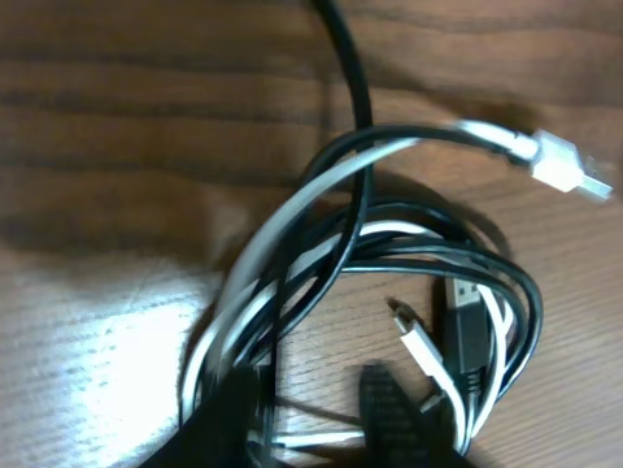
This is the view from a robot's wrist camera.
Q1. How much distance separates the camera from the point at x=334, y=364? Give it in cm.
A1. 14.2

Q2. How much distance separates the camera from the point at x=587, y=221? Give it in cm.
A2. 16.8

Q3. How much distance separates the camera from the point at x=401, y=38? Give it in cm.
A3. 12.1

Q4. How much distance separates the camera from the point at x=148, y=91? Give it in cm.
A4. 10.1

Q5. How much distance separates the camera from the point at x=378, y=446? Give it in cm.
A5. 7.5

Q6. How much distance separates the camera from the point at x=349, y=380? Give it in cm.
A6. 14.6

